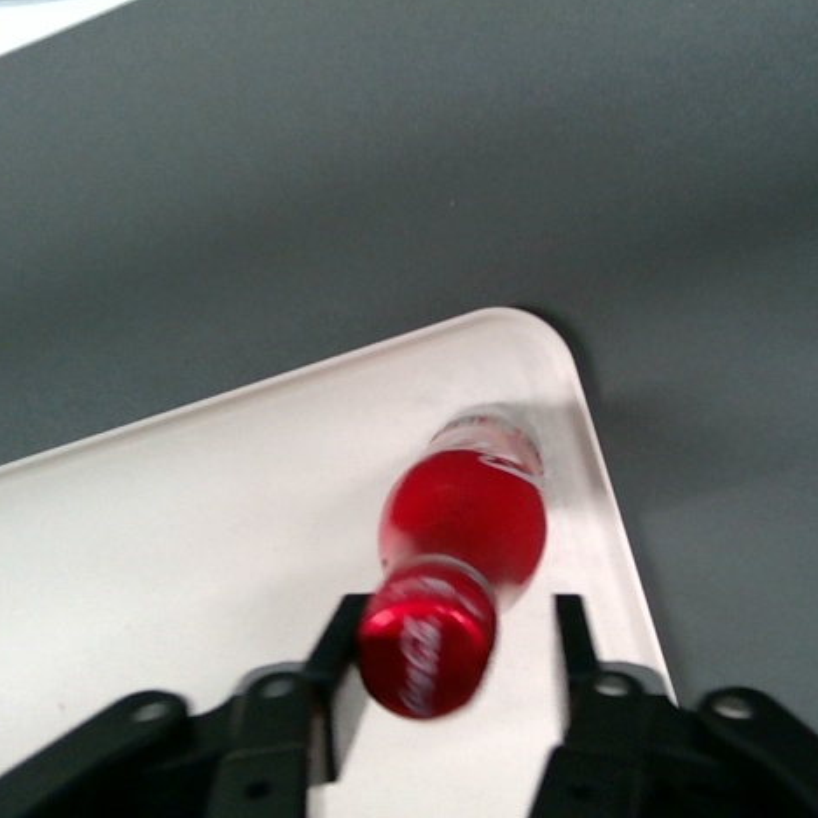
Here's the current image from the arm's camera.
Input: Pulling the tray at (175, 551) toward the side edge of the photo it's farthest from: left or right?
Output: right
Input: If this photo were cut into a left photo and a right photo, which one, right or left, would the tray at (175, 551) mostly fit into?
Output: left
